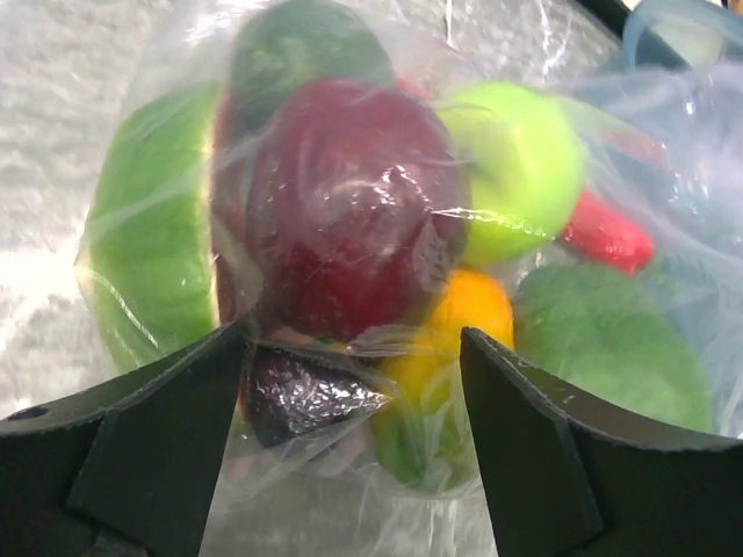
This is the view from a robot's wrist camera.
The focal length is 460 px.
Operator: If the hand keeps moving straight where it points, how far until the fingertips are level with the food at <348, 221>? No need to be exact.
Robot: 0.02 m
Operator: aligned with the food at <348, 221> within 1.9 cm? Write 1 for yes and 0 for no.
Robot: 0
